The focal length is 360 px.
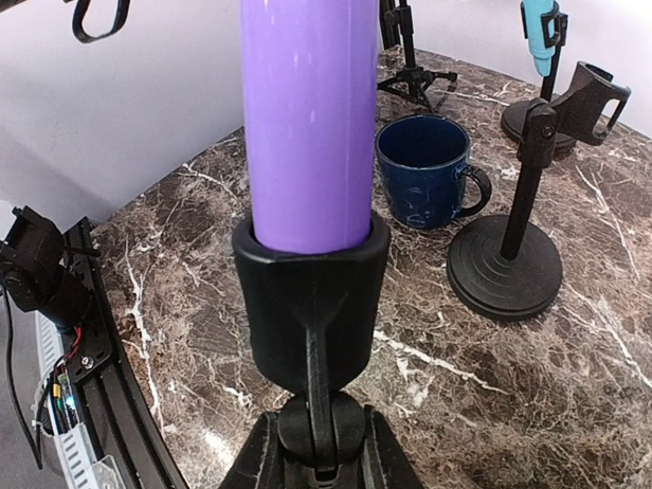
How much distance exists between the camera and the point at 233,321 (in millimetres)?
337

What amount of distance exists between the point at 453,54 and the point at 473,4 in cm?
12.5

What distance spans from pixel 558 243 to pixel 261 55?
350mm

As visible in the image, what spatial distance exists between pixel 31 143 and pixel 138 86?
0.19m

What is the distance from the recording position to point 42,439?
10.76 inches

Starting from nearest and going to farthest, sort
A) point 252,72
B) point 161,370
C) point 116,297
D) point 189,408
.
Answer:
1. point 252,72
2. point 189,408
3. point 161,370
4. point 116,297

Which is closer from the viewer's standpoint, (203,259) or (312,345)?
(312,345)

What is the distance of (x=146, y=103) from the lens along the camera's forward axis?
19.34 inches

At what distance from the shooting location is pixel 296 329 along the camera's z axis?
0.276 ft

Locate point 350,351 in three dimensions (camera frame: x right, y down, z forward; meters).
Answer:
(0.007, 0.028, 0.093)

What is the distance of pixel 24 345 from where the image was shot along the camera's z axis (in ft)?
1.20

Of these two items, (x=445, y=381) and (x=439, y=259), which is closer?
(x=445, y=381)

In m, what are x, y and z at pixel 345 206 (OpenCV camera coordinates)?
(0.004, -0.008, 0.079)

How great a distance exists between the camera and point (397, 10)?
392 millimetres

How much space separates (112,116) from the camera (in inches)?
18.36

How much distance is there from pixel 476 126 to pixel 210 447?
0.49 metres

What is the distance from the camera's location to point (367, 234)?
87 millimetres

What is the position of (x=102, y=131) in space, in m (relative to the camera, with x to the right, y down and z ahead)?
(-0.343, -0.174, 0.466)

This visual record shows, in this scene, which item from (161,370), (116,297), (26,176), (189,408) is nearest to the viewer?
(189,408)

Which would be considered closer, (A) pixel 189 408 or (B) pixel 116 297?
(A) pixel 189 408

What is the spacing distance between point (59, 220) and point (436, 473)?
624 millimetres

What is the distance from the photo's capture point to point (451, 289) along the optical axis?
1.020ft

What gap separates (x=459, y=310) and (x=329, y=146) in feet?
0.86
